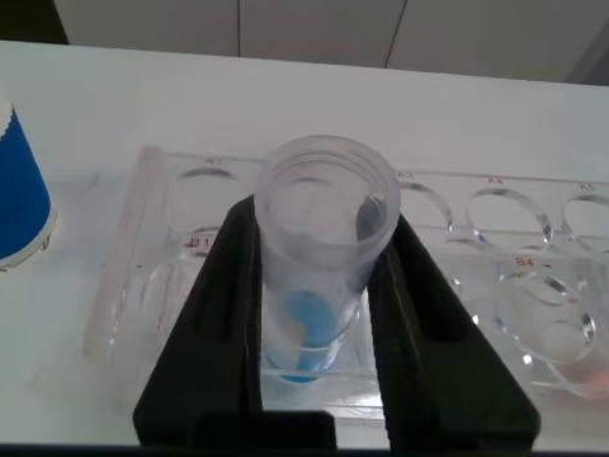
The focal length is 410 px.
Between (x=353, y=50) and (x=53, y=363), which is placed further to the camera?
(x=353, y=50)

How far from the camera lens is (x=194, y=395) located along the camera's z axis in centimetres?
6.7

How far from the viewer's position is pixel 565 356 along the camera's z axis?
19.0 cm

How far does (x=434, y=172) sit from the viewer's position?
25.2 centimetres

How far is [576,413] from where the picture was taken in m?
0.180

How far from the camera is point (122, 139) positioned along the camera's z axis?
0.240m

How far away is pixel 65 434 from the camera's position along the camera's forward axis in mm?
151

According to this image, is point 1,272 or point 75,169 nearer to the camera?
point 1,272

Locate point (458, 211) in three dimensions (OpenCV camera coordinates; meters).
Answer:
(0.085, -0.010, 0.236)

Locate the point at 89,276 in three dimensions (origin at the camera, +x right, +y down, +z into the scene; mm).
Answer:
(-103, 23, 189)

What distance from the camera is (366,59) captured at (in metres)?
1.109

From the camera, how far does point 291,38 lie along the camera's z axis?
105.0cm

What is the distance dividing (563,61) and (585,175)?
0.723m

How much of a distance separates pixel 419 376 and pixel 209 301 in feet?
0.142

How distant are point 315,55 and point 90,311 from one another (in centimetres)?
105.0

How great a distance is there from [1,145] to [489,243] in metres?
0.229

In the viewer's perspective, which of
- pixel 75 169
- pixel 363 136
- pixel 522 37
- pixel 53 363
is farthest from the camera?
pixel 522 37

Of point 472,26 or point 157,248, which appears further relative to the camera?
point 472,26

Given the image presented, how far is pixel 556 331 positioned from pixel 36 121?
308 millimetres

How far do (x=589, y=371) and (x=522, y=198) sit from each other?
0.098 metres

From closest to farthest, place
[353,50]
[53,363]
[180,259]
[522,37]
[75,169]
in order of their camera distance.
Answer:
1. [53,363]
2. [180,259]
3. [75,169]
4. [522,37]
5. [353,50]

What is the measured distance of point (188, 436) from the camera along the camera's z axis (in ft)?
0.204

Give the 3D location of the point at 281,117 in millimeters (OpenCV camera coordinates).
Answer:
(-16, -72, 265)
